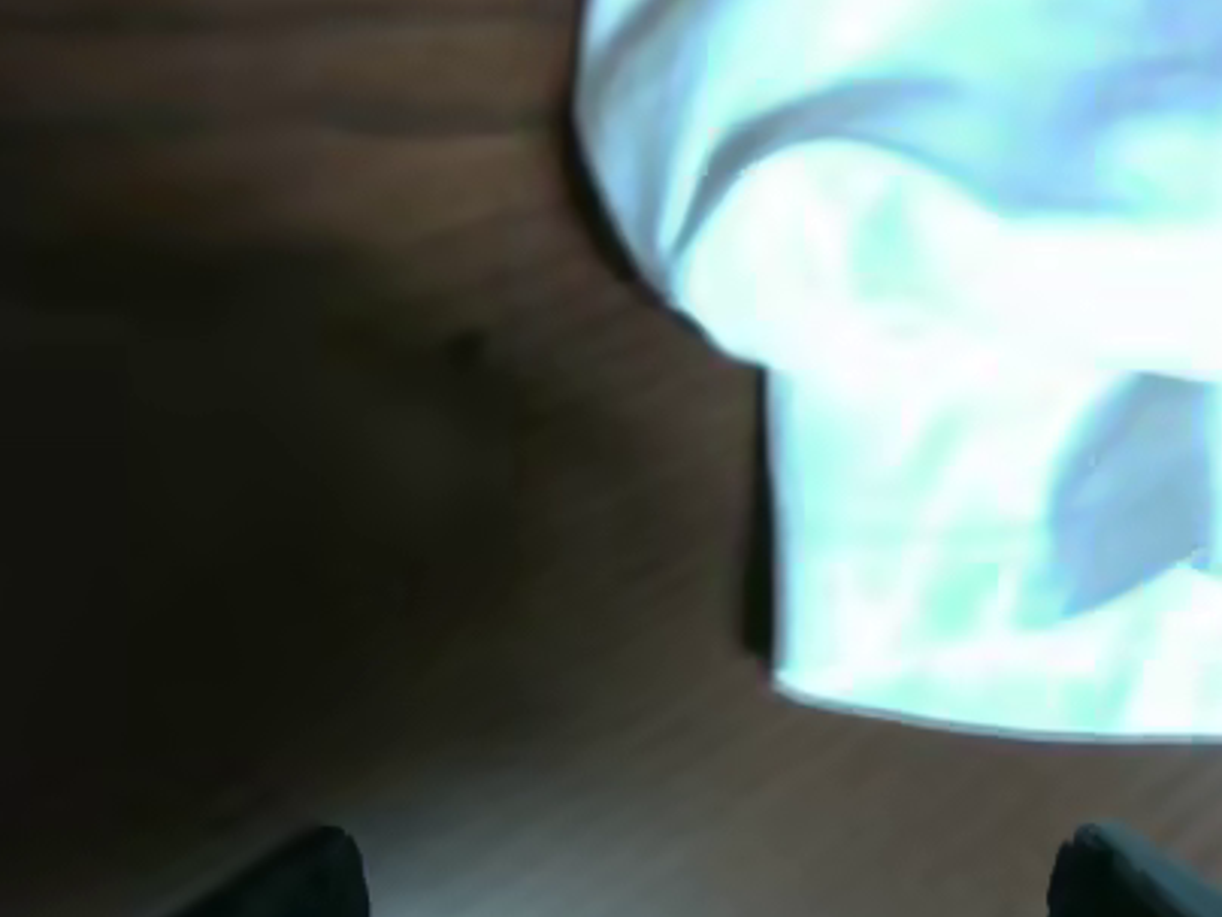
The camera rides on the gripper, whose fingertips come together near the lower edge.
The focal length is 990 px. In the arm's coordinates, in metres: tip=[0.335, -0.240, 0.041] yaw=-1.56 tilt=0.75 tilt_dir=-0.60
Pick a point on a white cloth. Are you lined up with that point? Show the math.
White cloth: at (1087, 222)
Where the gripper would land if lowered straight down: (540, 808)
Error right in the image ≈ 0.077 m
Error up in the image ≈ 0.092 m
Image right, in the arm's axes = (cos(yaw), sin(yaw)) = (cos(-1.56), sin(-1.56)) = (0.011, -1.000)
Image up, in the arm's axes = (-sin(yaw), cos(yaw)) = (1.000, 0.011)
Move = error right × image right + error up × image up = 0.077 × (0.011, -1.000) + 0.092 × (1.000, 0.011) = (0.093, -0.076) m
Goal = tip + move = (0.335, -0.240) + (0.093, -0.076) = (0.428, -0.316) m
Length of the move = √(0.093² + (-0.076)²) = 0.120 m
Lined up (within 0.02 m)? 0.120 ≥ 0.02, so no
